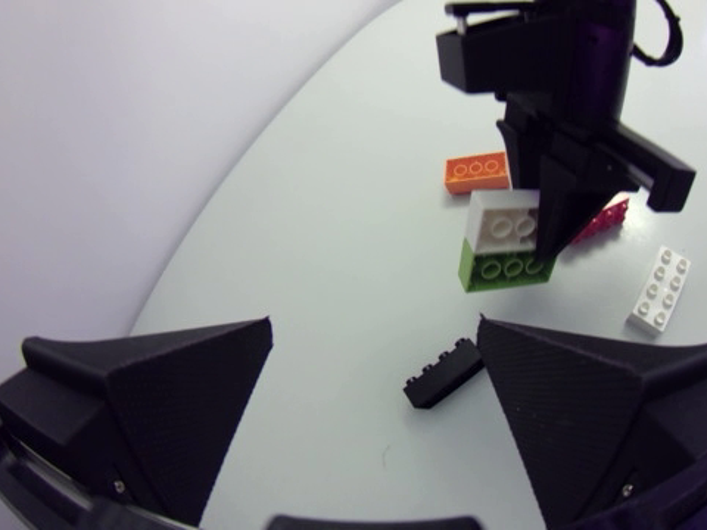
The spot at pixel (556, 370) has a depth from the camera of 2.5 inches.
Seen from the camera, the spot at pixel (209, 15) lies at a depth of 17.6 inches.
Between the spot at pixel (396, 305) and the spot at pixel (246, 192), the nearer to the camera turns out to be the spot at pixel (396, 305).
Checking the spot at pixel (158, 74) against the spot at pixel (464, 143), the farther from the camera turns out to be the spot at pixel (158, 74).
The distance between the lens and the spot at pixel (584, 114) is 4.5 inches.
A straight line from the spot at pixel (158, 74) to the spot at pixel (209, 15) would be 5.8 inches long.
